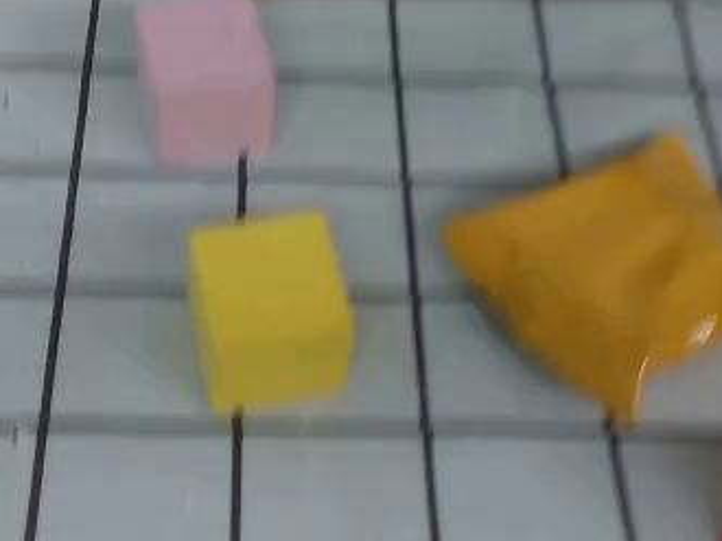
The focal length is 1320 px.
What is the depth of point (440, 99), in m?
0.41
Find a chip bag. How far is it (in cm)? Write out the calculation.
Position in the image: (622, 270)
Endpoints: (575, 179), (678, 362)
Span in the image = √((678 − 575)² + (362 − 179)²) = 210 px
Actual span ≈ 5.6 cm
Distance = focal length × actual span / span in the image = 1320 × 5.6 / 210 = 35.2 cm
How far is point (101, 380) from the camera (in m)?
0.34
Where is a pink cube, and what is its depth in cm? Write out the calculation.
Position in the image: (204, 53)
Endpoints: (145, 89), (272, 65)
Span in the image = √((272 − 145)² + (89 − 65)²) = 129 px
Actual span ≈ 3.6 cm
Distance = focal length × actual span / span in the image = 1320 × 3.6 / 129 = 36.8 cm
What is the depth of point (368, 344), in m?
0.35
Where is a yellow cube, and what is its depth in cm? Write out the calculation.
Position in the image: (272, 314)
Endpoints: (255, 219), (287, 402)
Span in the image = √((287 − 255)² + (402 − 219)²) = 186 px
Actual span ≈ 4.8 cm
Distance = focal length × actual span / span in the image = 1320 × 4.8 / 186 = 34.1 cm
